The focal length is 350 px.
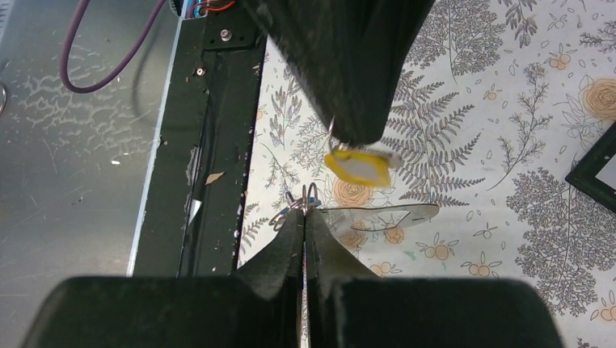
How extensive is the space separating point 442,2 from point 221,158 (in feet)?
0.957

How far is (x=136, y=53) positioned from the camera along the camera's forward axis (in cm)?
46.8

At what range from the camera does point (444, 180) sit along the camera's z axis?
325mm

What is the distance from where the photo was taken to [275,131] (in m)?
0.384

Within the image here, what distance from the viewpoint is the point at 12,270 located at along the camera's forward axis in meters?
0.433

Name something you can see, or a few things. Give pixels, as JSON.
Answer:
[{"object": "yellow tag", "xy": [357, 168]}, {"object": "flat grey keyring", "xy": [382, 215]}]

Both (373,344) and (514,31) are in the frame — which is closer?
(373,344)

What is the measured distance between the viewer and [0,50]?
550mm

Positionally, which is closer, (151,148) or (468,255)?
(468,255)

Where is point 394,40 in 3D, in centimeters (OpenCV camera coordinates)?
(2.5, -3.9, 10.3)

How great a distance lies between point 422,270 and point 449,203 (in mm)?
65

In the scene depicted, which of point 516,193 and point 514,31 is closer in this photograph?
point 516,193

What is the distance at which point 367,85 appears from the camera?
0.099 m

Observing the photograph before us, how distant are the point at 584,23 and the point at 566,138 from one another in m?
0.117

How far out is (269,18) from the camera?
0.084 metres

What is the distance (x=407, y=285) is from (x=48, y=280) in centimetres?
51.1

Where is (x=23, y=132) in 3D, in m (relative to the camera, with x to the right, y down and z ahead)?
(-0.403, -0.060, 0.488)

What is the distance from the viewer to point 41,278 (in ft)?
1.371
